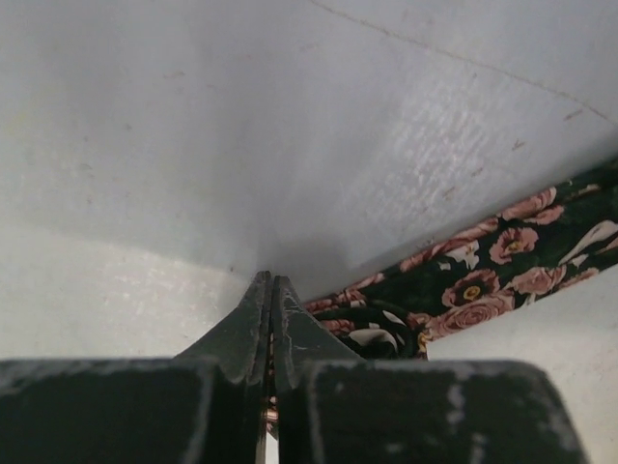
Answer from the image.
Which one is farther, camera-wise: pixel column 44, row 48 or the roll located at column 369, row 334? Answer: the roll located at column 369, row 334
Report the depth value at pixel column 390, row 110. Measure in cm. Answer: 12.2 cm
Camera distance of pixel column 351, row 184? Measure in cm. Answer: 13.4 cm
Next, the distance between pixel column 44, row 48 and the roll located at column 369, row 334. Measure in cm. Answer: 13.7 cm
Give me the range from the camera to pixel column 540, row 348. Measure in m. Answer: 0.234 m
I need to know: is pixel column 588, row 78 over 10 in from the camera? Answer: no
